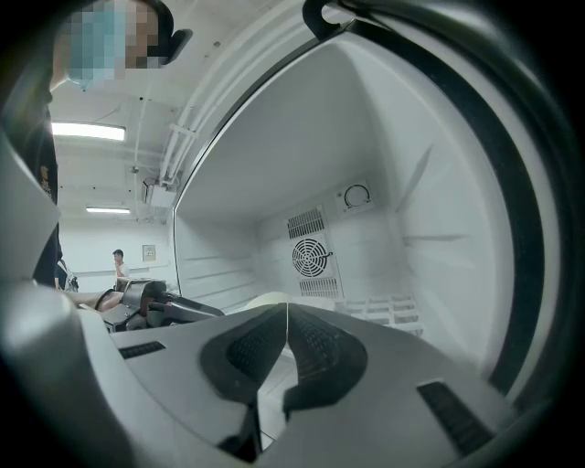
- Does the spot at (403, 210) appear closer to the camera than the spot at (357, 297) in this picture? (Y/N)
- Y
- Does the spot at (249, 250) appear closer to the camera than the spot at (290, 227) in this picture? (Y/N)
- N
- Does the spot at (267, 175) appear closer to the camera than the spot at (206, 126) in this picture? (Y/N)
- Y
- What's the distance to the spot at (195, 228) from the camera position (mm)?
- 276 mm
